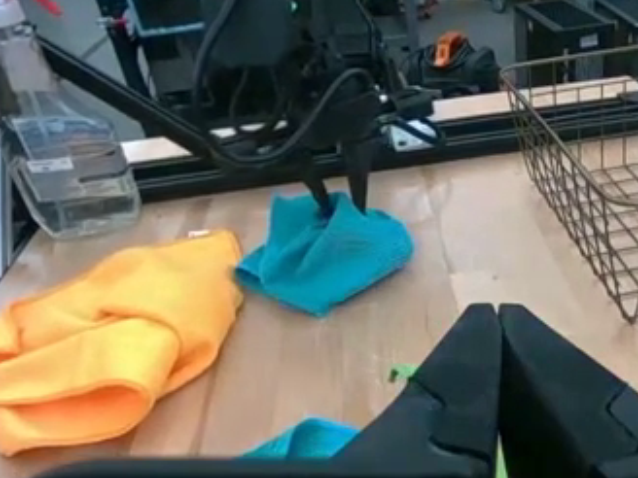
> Is the spot at (588, 364) further away from the camera than the spot at (222, 183)?
no
> If I'm looking through this camera, how far away is the spot at (512, 399)? Give it in centimetres.
8.4
> how far the spot at (588, 364) from the spot at (421, 243)
Give it in centimetres.
50.8
> Depth of the spot at (156, 255) from the viewer? Give it in centimetres.
58.9
